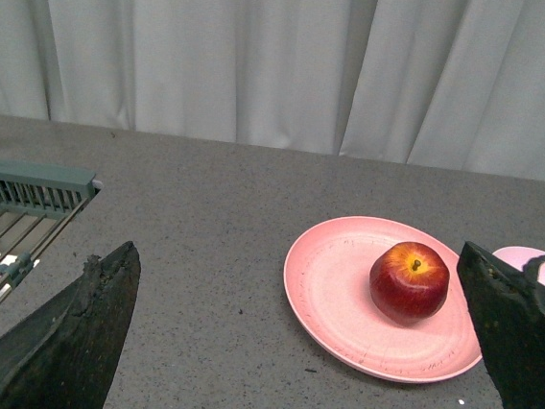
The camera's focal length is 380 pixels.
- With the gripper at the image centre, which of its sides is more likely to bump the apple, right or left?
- right
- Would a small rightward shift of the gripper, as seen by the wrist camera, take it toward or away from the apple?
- toward
